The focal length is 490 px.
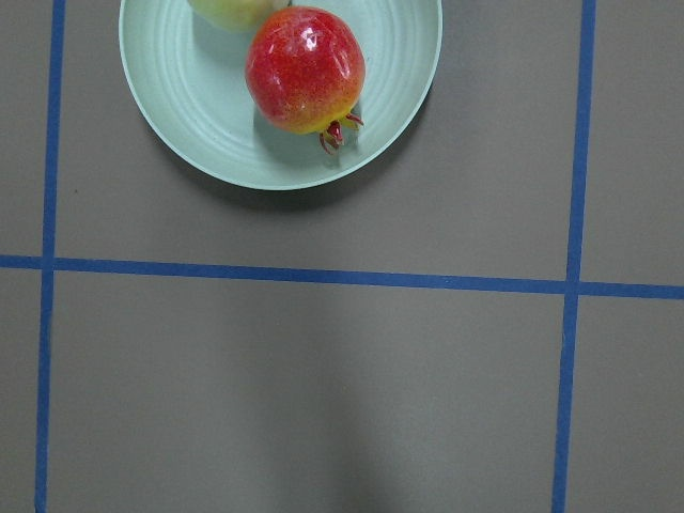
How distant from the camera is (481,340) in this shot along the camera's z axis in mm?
375

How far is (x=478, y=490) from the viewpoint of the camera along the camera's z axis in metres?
0.379

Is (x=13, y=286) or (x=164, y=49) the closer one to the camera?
(x=164, y=49)

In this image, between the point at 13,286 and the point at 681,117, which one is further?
the point at 13,286

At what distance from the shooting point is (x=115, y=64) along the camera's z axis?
382 millimetres

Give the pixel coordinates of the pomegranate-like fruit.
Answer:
[307, 71]

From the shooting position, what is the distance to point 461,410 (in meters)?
0.378

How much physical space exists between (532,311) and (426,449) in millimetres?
133

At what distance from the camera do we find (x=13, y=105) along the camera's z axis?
0.386m

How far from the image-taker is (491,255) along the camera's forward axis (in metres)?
0.372

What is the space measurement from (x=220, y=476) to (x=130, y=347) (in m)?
0.124

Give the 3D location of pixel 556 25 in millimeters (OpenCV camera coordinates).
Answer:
(159, -170, 364)

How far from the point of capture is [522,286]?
0.372 metres

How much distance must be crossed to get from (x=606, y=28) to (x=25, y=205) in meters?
0.465

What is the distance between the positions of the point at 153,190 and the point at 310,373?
0.187m

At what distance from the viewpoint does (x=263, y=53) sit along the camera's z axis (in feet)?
1.011

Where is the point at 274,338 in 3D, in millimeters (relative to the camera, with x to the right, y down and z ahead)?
(-53, 65, 383)
